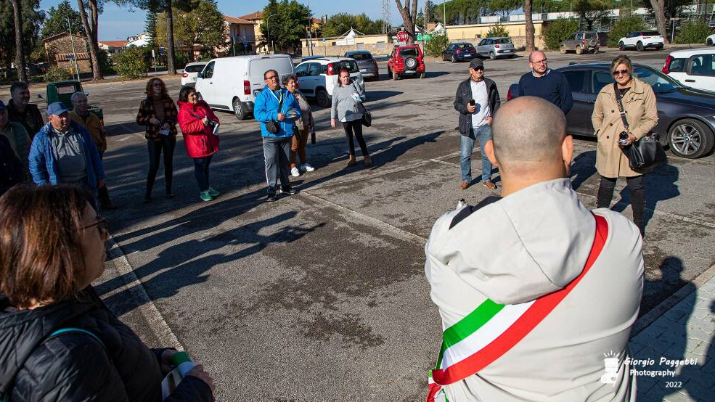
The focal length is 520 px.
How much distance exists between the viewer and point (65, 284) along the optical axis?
1531mm

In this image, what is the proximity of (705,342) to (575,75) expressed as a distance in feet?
24.3

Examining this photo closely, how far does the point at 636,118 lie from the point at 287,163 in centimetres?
468

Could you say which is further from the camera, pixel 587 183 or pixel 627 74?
pixel 587 183

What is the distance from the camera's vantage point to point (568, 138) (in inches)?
62.5

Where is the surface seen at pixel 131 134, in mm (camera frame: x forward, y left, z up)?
(14477, 6351, 1869)

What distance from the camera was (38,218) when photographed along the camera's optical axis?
1.55 meters

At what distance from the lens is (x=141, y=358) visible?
163 cm

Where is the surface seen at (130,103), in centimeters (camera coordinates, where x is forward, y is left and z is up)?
(2347, 1036, 445)

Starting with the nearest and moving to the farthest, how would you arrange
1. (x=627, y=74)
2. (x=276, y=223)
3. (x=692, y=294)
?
(x=692, y=294) < (x=627, y=74) < (x=276, y=223)

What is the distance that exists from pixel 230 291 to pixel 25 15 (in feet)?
231

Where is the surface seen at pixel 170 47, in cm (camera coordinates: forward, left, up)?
(3991, 1445, 1189)

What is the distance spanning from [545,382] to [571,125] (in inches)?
367

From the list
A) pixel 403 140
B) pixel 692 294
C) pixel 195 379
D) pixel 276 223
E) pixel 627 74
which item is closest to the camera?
pixel 195 379

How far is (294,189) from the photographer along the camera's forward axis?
8.12 metres

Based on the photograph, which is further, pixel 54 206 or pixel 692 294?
pixel 692 294

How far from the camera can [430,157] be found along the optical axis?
9.71 metres

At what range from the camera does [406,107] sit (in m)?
16.5

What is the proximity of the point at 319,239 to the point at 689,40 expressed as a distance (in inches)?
1864

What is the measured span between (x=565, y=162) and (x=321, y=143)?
33.8 feet

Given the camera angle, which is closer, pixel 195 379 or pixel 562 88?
pixel 195 379

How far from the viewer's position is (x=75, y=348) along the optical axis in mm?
1383

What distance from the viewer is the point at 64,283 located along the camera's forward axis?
1.53 metres
